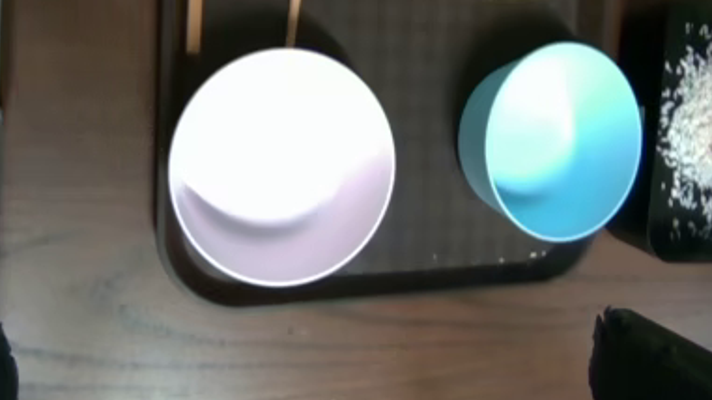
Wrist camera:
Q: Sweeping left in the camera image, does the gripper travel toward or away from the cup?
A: away from
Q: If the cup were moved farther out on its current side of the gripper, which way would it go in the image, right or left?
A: right
